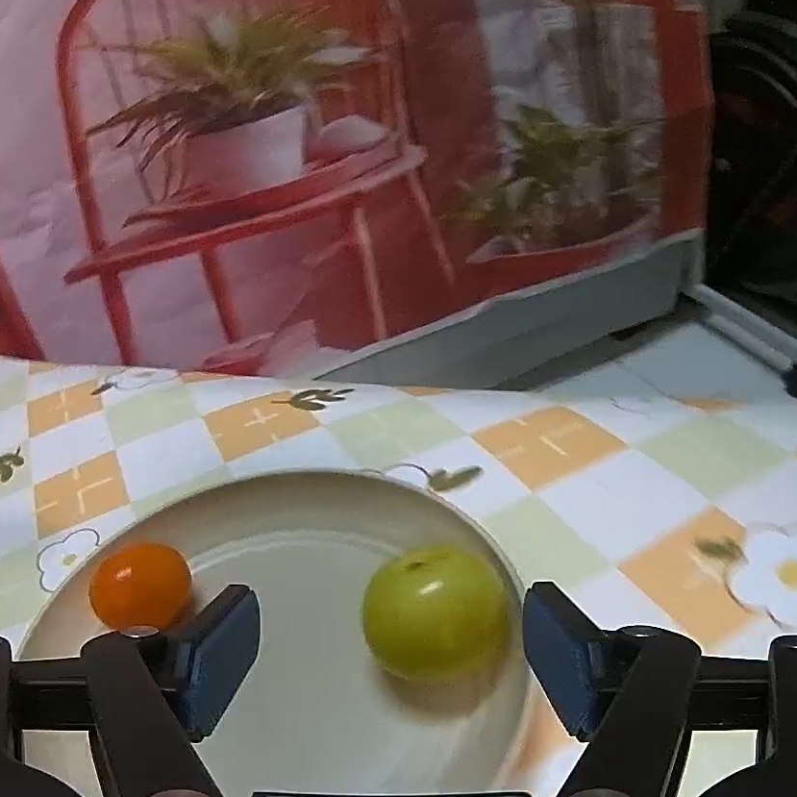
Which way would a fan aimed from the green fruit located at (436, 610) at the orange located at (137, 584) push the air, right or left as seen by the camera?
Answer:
left
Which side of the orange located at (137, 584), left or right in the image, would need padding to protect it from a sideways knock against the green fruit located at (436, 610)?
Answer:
right
